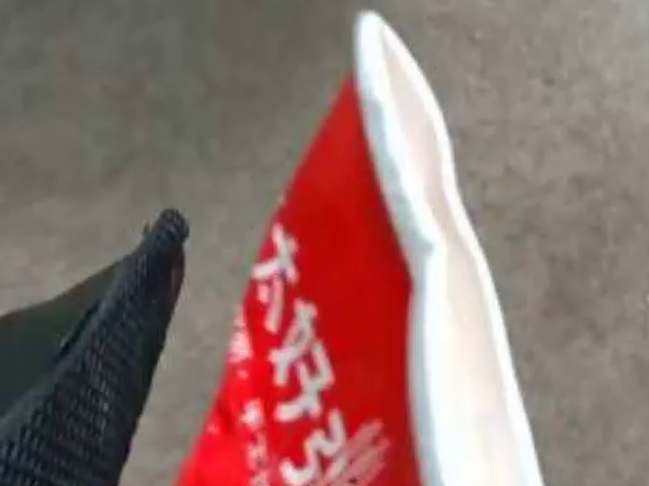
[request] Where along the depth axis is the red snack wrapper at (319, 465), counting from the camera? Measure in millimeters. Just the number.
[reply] 144
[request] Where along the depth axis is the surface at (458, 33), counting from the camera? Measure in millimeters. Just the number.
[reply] 265
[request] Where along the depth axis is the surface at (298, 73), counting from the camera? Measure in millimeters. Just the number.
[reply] 257
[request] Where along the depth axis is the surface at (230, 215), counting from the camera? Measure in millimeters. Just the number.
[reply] 227
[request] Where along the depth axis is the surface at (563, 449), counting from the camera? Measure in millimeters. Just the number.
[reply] 182
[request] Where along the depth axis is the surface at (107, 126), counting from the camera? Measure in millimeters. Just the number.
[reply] 247
